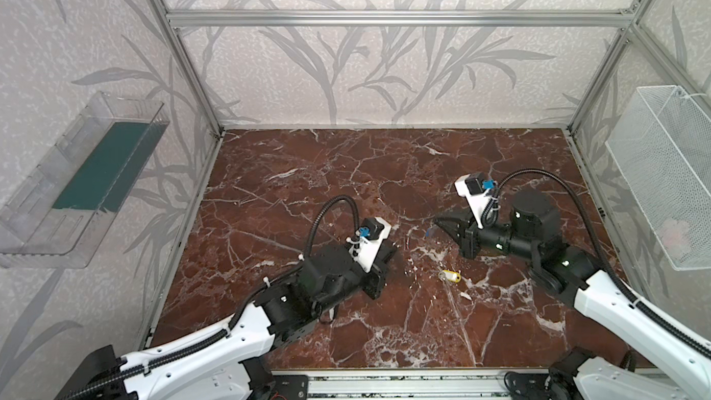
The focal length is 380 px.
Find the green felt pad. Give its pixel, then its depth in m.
(108, 172), 0.645 m
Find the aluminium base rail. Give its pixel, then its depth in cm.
(468, 393), 77.0 cm
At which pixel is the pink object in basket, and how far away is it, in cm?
(673, 231), 75.8 cm
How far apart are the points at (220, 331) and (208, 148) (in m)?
0.859
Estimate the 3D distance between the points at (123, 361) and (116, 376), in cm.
2.2
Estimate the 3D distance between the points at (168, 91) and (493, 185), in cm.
87.8
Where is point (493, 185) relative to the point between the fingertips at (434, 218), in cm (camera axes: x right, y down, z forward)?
8.5, -7.3, -10.6
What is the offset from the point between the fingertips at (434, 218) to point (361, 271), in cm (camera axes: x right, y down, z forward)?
-14.1, 7.9, -8.2
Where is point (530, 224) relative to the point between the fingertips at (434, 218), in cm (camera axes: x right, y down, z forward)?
12.6, -1.7, -16.0
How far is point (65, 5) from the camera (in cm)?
68.3
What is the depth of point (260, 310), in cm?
55.6
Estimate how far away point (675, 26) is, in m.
0.867
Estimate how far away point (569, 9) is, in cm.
97.8
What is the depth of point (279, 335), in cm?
56.0
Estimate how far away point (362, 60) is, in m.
1.092
